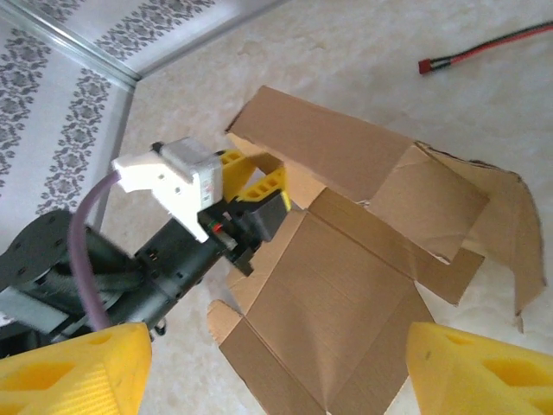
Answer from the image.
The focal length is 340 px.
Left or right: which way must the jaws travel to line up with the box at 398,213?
Right
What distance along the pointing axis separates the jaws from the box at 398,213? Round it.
8 cm
